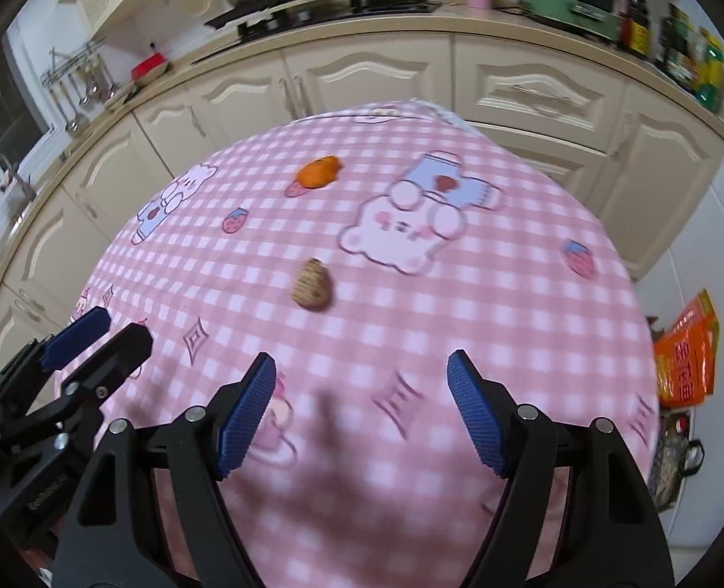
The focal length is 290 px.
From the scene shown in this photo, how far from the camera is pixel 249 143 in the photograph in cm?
31.0

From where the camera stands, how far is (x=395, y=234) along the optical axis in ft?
0.640

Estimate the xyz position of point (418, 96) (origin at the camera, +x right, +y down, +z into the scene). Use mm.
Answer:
(131, -448, 544)

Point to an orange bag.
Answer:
(685, 357)

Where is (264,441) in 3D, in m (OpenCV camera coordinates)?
(-0.054, 0.082, 0.140)

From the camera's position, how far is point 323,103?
62.7cm

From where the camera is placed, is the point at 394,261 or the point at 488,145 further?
the point at 488,145

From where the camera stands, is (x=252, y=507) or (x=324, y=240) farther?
(x=324, y=240)

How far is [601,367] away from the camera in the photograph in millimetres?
123

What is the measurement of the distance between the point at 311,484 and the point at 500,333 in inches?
5.12

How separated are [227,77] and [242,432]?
90.1 centimetres

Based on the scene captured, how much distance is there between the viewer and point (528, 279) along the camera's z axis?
0.161 m

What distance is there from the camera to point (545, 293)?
15.4 cm

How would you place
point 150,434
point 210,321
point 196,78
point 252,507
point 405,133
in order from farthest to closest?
point 196,78 > point 405,133 > point 210,321 > point 252,507 > point 150,434

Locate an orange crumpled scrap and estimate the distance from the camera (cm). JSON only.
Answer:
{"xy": [318, 171], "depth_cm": 23.2}

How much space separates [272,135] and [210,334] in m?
0.257

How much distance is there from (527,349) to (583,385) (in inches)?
1.67

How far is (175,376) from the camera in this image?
16.8 centimetres

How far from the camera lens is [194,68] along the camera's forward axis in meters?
0.563

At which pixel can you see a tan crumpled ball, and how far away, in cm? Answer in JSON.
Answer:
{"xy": [312, 286], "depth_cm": 16.6}
